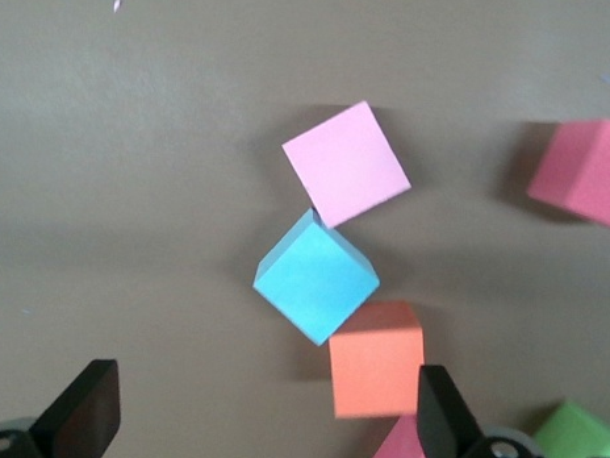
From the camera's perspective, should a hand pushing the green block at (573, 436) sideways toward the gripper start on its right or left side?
Right
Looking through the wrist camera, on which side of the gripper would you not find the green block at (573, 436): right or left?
Left
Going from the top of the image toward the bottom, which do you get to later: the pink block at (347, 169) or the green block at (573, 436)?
The green block
